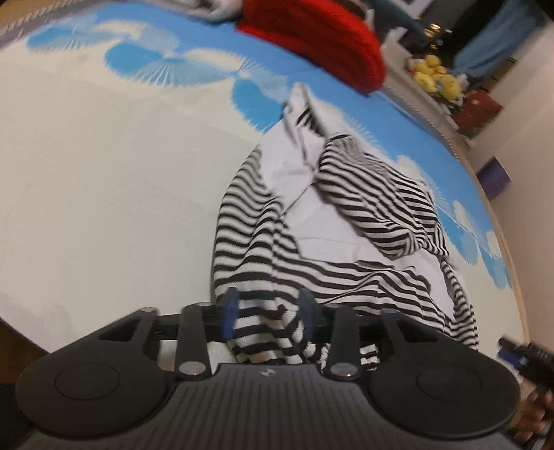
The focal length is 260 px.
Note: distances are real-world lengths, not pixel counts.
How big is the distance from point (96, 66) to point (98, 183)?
30.3 centimetres

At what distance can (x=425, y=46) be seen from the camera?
151.9 centimetres

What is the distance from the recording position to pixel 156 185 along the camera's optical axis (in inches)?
11.00

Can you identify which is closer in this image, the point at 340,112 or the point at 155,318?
the point at 155,318

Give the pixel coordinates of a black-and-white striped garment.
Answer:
[346,222]

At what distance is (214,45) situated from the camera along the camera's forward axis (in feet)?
1.811

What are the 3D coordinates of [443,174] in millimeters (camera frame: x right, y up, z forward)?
(702, 222, 846)

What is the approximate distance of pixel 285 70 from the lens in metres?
0.639

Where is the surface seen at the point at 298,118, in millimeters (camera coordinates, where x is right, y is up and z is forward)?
(59, 220, 471)

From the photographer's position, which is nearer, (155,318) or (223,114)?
(155,318)

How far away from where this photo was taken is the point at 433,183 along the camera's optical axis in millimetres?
724

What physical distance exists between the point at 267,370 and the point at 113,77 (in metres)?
0.495

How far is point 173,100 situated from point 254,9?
0.627 metres

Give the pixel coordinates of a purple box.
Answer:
(493,177)

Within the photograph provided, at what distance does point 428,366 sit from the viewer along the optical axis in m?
0.053

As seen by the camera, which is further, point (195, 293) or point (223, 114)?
point (223, 114)

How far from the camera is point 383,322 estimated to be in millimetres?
81

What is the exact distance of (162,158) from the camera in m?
0.301
